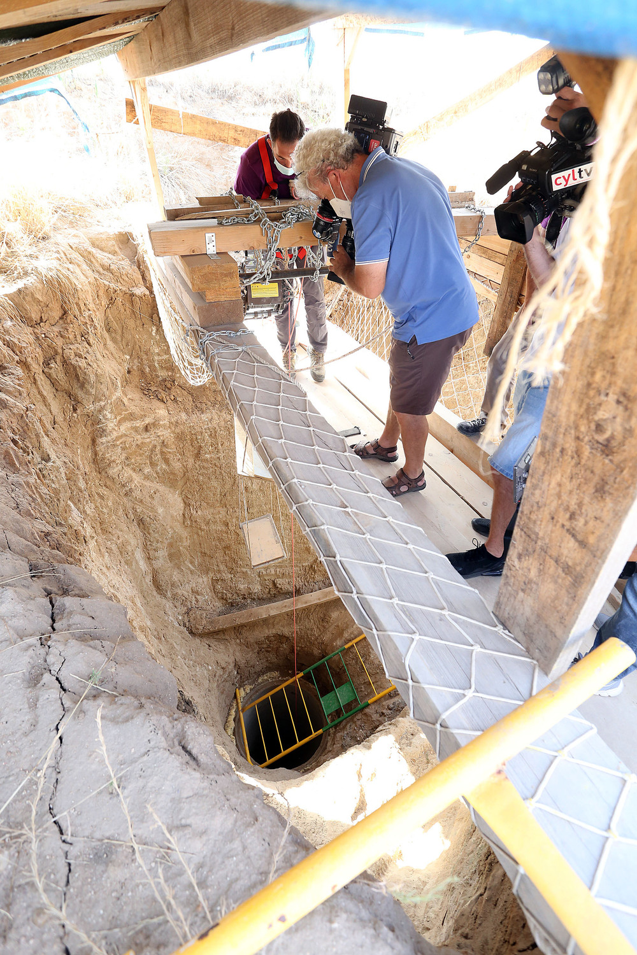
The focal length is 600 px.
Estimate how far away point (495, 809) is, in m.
1.321
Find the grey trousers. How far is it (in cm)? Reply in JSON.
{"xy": [499, 368], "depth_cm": 272.5}
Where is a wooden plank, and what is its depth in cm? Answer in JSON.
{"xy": [254, 235], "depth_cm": 266.2}
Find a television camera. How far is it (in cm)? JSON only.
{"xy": [546, 169], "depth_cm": 198.0}
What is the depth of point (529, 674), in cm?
161.0
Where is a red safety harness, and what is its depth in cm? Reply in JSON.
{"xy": [267, 168], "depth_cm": 351.4}
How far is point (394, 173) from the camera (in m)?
2.196
